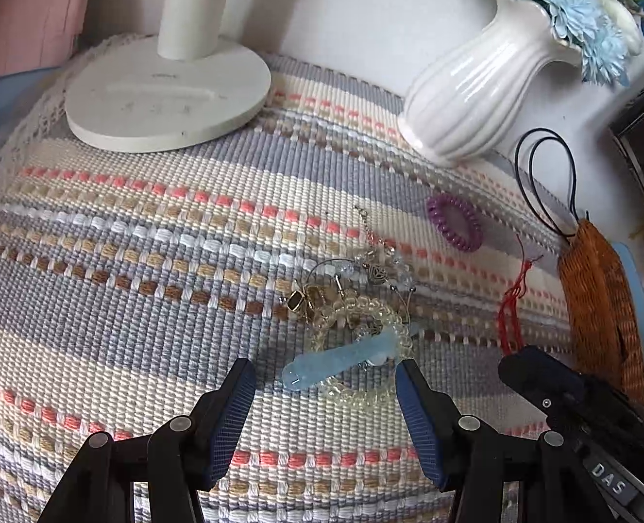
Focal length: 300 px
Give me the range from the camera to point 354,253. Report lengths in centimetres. 17.1
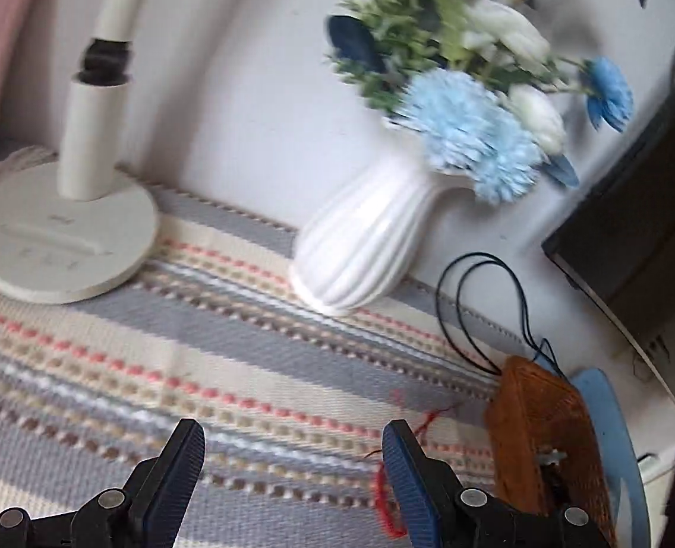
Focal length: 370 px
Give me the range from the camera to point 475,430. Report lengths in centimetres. 32.2
